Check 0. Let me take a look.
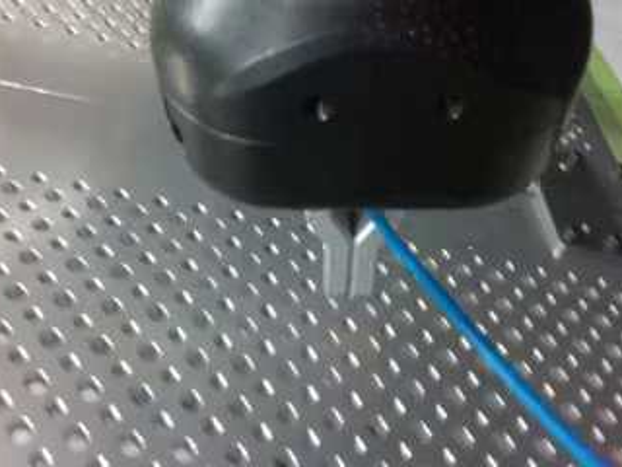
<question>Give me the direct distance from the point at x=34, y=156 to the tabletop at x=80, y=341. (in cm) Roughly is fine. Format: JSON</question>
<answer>{"estimate_cm": 12}</answer>
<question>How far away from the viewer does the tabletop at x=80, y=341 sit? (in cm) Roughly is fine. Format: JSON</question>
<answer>{"estimate_cm": 25}</answer>
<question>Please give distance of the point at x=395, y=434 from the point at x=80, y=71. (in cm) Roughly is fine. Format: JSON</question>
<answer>{"estimate_cm": 28}</answer>
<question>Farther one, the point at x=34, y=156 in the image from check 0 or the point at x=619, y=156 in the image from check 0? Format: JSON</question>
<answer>{"estimate": "point at x=619, y=156 in the image from check 0"}</answer>
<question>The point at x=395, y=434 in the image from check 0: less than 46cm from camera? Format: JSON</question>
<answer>{"estimate": true}</answer>
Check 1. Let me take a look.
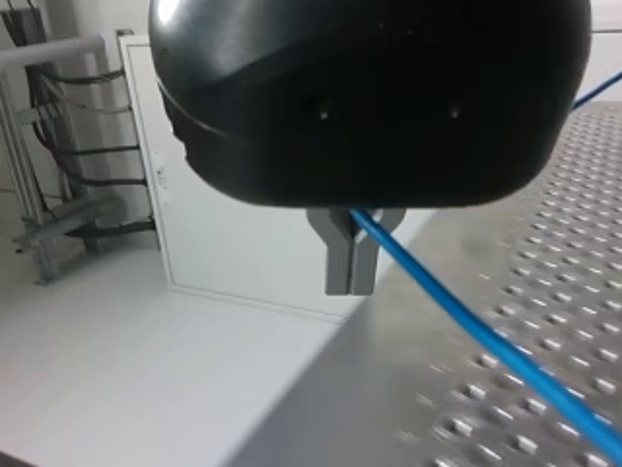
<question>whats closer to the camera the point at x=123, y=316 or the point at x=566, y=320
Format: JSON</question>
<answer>{"estimate": "point at x=566, y=320"}</answer>
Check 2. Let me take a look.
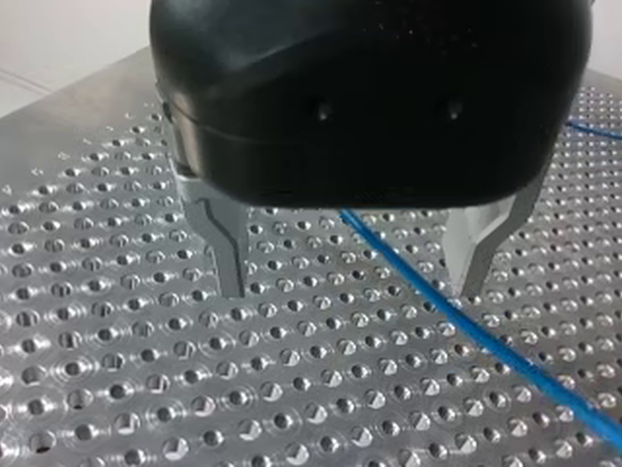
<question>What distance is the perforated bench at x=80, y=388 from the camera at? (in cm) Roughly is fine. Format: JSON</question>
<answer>{"estimate_cm": 22}</answer>
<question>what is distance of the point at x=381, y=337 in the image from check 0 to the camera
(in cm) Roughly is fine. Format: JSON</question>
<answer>{"estimate_cm": 29}</answer>
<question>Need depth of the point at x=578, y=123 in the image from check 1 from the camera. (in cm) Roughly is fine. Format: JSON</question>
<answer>{"estimate_cm": 55}</answer>
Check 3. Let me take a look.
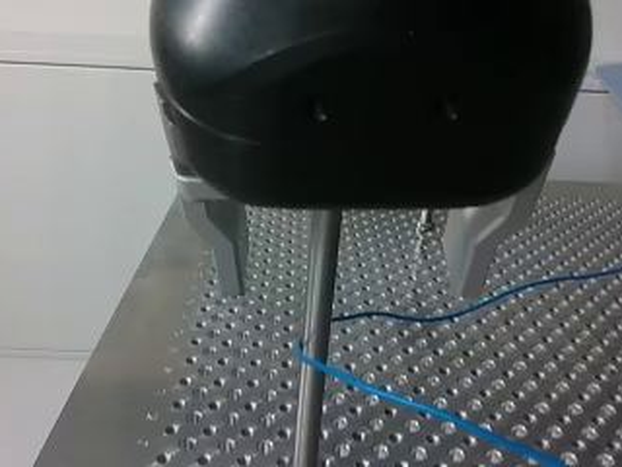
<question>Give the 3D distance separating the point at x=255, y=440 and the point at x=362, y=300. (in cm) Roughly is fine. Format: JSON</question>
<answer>{"estimate_cm": 16}</answer>
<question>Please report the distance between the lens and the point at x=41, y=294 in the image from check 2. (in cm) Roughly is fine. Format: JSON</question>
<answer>{"estimate_cm": 25}</answer>
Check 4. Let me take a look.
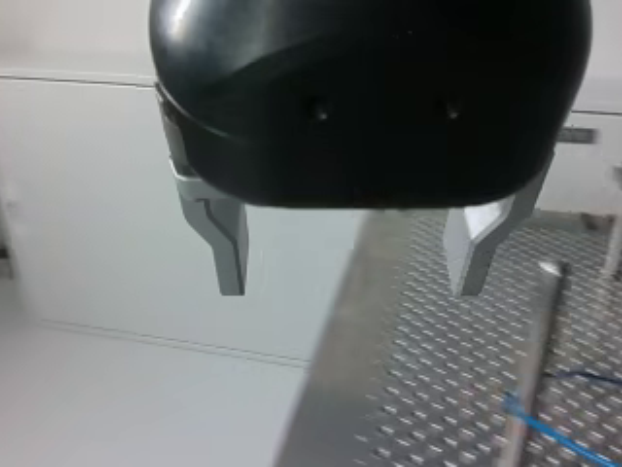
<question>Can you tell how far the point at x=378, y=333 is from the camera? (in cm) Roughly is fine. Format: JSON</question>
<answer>{"estimate_cm": 48}</answer>
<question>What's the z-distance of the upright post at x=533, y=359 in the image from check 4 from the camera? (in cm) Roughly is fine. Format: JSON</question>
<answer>{"estimate_cm": 27}</answer>
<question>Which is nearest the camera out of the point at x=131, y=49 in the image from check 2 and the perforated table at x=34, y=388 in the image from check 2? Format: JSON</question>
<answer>{"estimate": "perforated table at x=34, y=388 in the image from check 2"}</answer>
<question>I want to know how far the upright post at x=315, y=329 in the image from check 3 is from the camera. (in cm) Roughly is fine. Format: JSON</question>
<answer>{"estimate_cm": 24}</answer>
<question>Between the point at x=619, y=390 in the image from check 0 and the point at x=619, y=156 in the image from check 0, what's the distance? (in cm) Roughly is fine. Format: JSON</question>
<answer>{"estimate_cm": 23}</answer>
